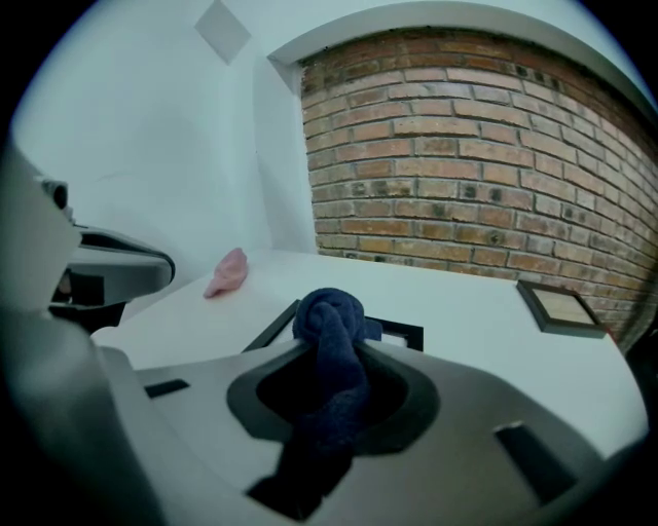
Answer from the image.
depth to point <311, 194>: 54.1 cm
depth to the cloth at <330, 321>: 10.0 cm
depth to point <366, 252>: 53.3 cm
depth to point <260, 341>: 13.6 cm
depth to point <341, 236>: 55.3 cm
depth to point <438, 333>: 13.7 cm
